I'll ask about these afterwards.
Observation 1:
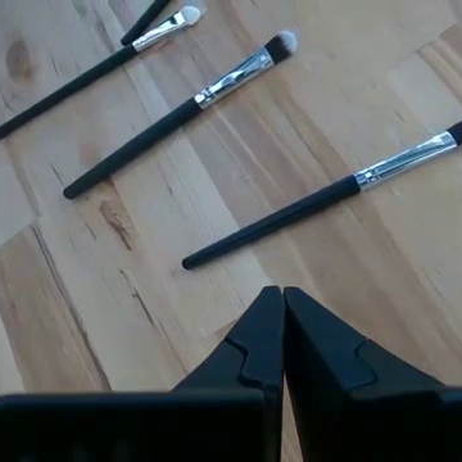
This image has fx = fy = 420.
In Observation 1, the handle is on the right.
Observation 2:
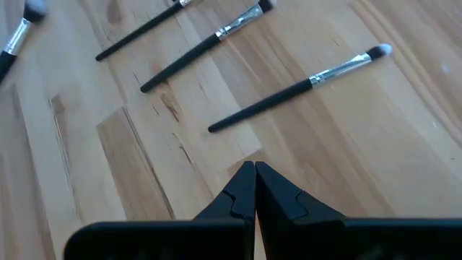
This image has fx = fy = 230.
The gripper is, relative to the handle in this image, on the left.
